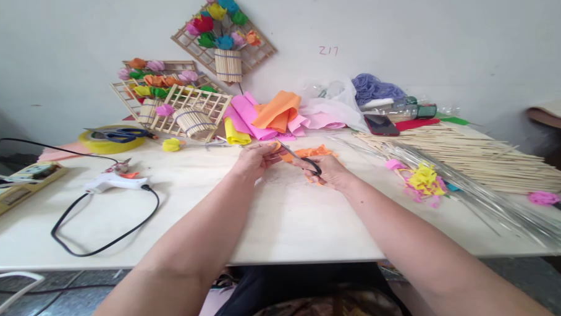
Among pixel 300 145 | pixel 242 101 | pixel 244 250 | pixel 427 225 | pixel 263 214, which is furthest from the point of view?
pixel 242 101

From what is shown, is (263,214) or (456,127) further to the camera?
(456,127)

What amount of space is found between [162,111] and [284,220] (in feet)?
1.63

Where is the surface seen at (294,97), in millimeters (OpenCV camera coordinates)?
(46, -262, 642)

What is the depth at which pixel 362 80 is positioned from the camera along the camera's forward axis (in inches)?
24.84

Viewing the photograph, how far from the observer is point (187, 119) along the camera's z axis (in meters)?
0.52

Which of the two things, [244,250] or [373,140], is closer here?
[244,250]

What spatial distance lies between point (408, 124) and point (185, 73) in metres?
0.72

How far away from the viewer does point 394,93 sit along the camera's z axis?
0.63 m

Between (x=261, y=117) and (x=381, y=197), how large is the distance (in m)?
0.41

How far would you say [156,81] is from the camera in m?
0.59

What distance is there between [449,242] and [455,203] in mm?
174

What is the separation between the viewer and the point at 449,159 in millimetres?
429

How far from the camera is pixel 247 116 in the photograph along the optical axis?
616 millimetres

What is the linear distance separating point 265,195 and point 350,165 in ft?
0.72

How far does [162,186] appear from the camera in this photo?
0.40 metres

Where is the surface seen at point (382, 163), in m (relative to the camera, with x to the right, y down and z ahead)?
(0.245, 0.018, 0.450)

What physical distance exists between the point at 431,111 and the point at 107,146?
3.081 feet

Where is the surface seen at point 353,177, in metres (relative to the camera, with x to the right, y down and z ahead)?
(0.120, 0.043, 0.311)

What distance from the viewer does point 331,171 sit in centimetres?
32.5

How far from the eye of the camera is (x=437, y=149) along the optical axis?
18.31 inches

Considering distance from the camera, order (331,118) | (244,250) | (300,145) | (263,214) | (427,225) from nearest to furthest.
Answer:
(427,225)
(244,250)
(263,214)
(300,145)
(331,118)

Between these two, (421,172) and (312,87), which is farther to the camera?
(312,87)
